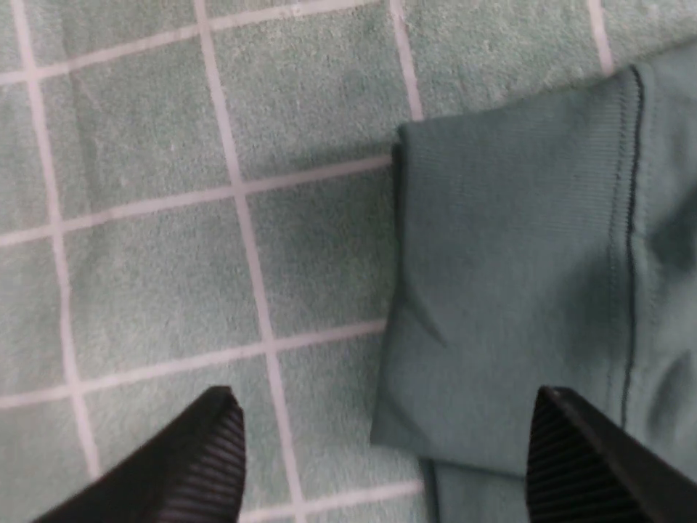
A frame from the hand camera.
Operator: I'd like the distance from the camera to the spot at (528,123). (in cm) Round it.
Robot: It's about 15 cm away.
Operator: What depth does the camera see the spot at (91,84) at? (in cm) Round it.
Robot: 17 cm from the camera.
Operator: In this picture, how far from the camera is the spot at (620,239)? (in cm) Round it.
Robot: Somewhere near 15 cm.
Operator: how far away is the spot at (512,61) from the camera in this shot
(in cm) Round it.
Robot: The spot at (512,61) sits about 16 cm away.
Operator: What's the depth of the spot at (110,419) in this frame? (in cm) Round it.
Robot: It's roughly 16 cm from the lens.
Operator: How far apart, point to point, are the spot at (528,123) and the spot at (512,61)? (in cm) Round it.
Robot: ~2 cm
Operator: Camera distance of the spot at (165,403)? (in cm) Round it.
Robot: Roughly 16 cm from the viewpoint.
Operator: Is the camera more than 11 cm away from the spot at (549,375)? Reply YES or NO.
Robot: YES
